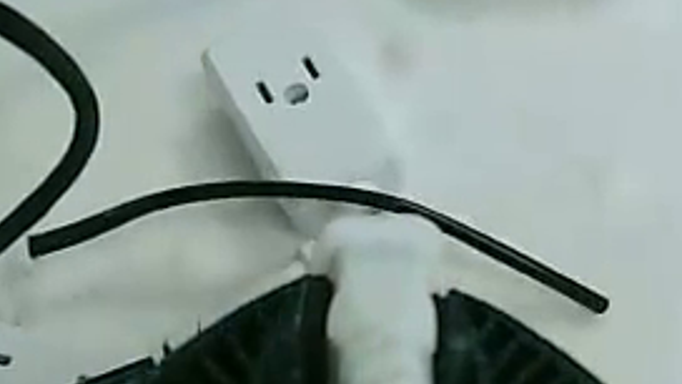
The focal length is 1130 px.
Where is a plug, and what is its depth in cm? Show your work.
Position in the image: (309, 126)
Endpoints: (249, 150), (360, 86)
Apparent size = √((360 − 249)² + (150 − 86)²) = 128 px
Actual size ≈ 2.9 cm
Distance = focal length × actual size / apparent size = 1130 × 2.9 / 128 = 25.6 cm
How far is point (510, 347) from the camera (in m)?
0.125
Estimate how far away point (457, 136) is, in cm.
27.0
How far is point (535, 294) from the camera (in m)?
0.244
